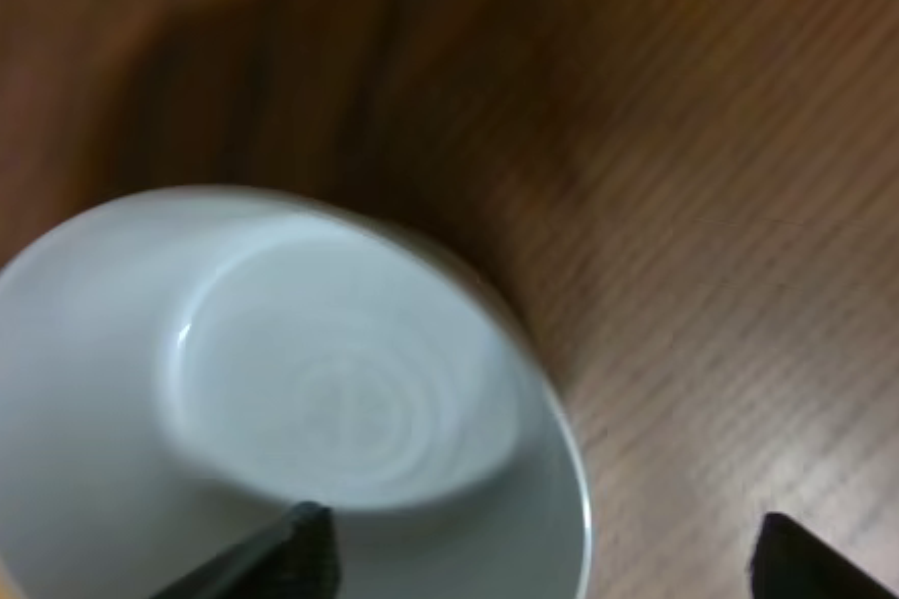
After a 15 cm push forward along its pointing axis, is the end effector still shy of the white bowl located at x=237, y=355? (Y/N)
N
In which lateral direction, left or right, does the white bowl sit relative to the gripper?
Left
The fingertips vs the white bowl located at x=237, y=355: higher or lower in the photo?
Lower
